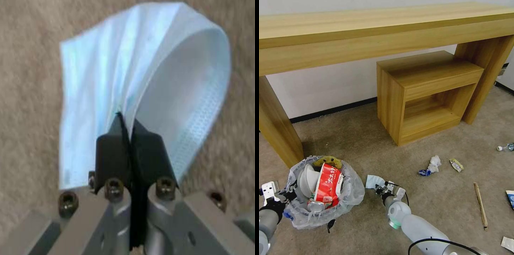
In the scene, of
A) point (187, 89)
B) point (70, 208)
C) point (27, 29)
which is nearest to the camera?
point (70, 208)

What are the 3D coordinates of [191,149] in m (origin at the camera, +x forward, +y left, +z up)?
(0.168, -0.045, -0.012)

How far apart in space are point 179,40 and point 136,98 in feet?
0.120

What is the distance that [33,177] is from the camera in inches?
10.00

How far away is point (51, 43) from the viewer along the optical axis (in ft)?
0.933

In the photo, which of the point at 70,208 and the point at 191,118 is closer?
the point at 70,208

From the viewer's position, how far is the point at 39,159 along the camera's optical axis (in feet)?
0.836

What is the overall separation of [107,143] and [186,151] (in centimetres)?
6.9

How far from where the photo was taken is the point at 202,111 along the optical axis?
0.531ft

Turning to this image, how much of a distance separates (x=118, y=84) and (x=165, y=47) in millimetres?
36

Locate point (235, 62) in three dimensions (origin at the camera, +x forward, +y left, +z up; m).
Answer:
(0.159, -0.071, 0.033)

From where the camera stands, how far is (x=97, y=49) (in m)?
0.182

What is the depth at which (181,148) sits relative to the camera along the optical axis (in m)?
0.168

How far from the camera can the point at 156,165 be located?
0.111 metres

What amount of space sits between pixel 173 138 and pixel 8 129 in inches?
9.40

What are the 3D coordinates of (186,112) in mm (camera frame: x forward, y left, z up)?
(165, -41, 8)

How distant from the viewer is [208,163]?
0.158 m

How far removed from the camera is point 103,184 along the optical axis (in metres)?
0.102

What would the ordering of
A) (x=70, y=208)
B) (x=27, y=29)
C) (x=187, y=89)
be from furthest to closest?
(x=27, y=29), (x=187, y=89), (x=70, y=208)

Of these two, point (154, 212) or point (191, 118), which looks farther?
point (191, 118)

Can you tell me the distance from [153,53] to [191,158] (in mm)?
62

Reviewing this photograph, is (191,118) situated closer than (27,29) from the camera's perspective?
Yes

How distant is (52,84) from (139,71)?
0.158 m
